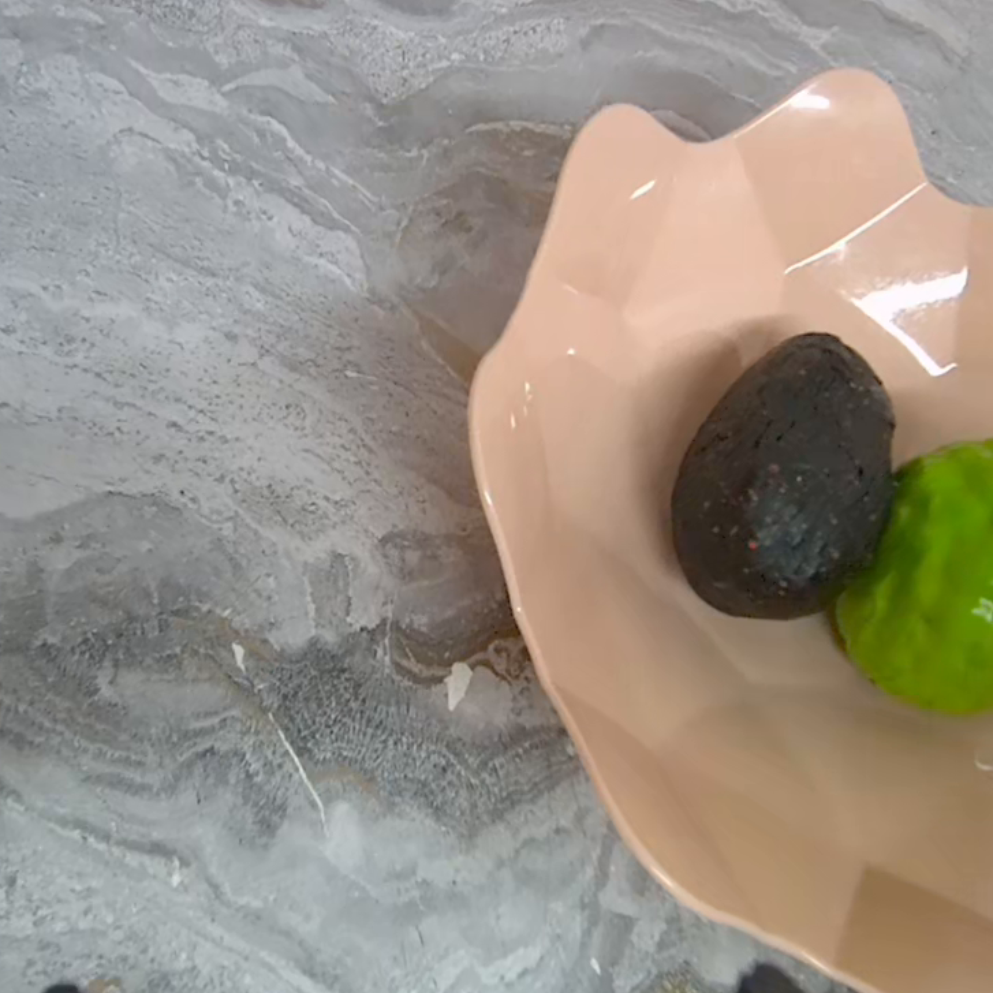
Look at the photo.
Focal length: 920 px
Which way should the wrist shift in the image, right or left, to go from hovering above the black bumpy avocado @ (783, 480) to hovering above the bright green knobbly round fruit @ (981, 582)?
right

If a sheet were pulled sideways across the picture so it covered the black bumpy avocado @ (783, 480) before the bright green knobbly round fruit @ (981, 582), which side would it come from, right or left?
left

